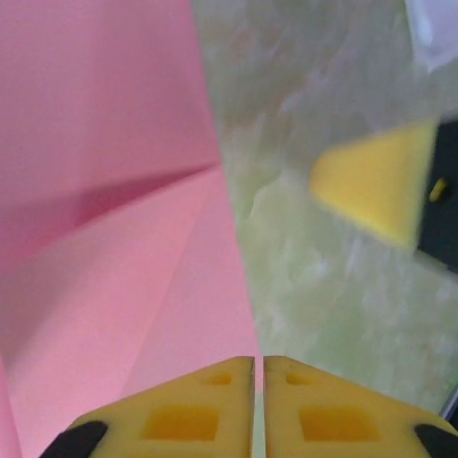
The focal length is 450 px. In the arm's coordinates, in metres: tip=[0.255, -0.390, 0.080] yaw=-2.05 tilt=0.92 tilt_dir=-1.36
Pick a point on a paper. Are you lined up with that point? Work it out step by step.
Paper: pixel (56, 151)
Where the gripper would land if it went straight down: (111, 304)
Error right in the image ≈ -0.019 m
Error up in the image ≈ 0.047 m
Image right, in the arm's axes = (cos(yaw), sin(yaw)) = (cos(-2.05), sin(-2.05)) = (-0.461, -0.887)
Image up, in the arm's axes = (-sin(yaw), cos(yaw)) = (0.887, -0.461)
Move = error right × image right + error up × image up = -0.019 × (-0.461, -0.887) + 0.047 × (0.887, -0.461) = (0.050, -0.005) m
New position = tip + move = (0.255, -0.390) + (0.050, -0.005) = (0.305, -0.395) m
Length of the move = √(0.050² + (-0.005)²) = 0.050 m
Lined up (within 0.02 m)? 0.050 ≥ 0.02, so no
